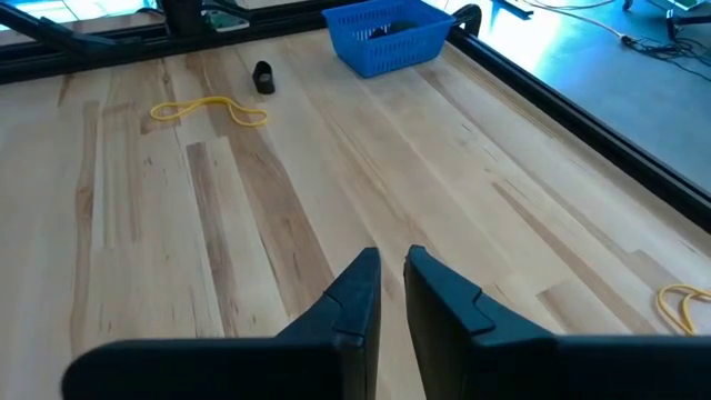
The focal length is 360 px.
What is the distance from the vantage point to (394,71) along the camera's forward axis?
0.499m

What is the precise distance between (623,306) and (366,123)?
0.969ft

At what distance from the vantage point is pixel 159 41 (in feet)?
1.681

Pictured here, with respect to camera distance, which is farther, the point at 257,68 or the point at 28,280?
the point at 257,68

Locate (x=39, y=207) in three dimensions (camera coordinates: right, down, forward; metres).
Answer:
(-0.295, 0.007, 0.327)

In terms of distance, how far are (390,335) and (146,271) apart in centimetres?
19.7

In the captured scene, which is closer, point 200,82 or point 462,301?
point 462,301

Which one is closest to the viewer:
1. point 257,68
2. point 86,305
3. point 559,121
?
point 86,305

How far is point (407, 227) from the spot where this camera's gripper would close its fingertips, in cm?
21.1

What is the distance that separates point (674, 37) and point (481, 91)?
2.953 meters

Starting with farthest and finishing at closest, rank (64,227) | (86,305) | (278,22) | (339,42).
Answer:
(278,22) → (339,42) → (64,227) → (86,305)

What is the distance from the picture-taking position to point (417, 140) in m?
0.399

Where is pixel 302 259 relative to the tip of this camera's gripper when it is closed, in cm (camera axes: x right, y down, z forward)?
(-5.9, 3.0, 18.6)

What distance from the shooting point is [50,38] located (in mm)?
451

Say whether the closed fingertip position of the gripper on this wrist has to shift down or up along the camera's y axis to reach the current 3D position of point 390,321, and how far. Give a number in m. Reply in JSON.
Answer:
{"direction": "down", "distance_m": 0.070}

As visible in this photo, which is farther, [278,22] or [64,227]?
[278,22]

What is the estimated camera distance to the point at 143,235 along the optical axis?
1.011 ft

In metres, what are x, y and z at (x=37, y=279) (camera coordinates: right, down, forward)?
(-0.253, 0.062, 0.278)

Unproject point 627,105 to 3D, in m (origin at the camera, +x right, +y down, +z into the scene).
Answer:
(1.450, -0.519, 1.961)

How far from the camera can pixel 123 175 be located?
357 mm

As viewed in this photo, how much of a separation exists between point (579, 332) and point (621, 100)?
7.372ft

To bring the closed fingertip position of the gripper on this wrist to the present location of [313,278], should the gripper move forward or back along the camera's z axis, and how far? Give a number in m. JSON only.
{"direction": "forward", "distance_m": 0.174}

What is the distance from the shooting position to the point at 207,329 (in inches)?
10.02

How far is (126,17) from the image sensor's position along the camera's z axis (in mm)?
592

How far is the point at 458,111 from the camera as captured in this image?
0.438 m

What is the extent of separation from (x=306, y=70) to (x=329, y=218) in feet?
0.872

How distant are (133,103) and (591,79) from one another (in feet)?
8.018
